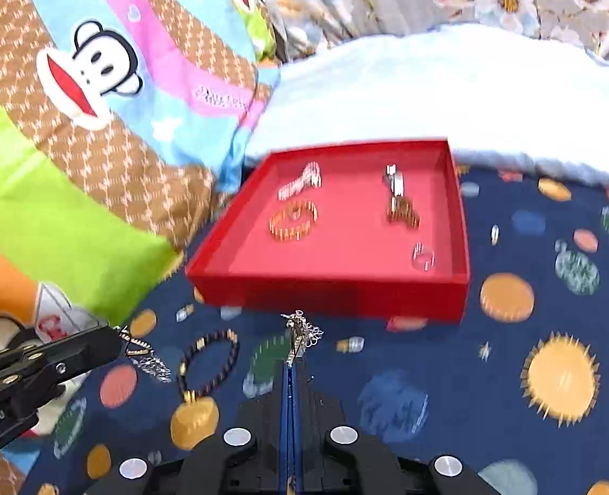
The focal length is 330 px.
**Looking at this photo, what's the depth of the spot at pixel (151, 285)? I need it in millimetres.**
Around 382 millimetres

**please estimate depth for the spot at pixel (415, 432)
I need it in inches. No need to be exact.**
Around 7 inches

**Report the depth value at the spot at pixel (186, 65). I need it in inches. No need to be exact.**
Around 24 inches

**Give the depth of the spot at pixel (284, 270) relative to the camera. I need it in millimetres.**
Around 339 millimetres

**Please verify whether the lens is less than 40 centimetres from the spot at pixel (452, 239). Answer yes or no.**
Yes

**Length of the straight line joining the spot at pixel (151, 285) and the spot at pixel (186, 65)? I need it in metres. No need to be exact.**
Around 0.49 metres

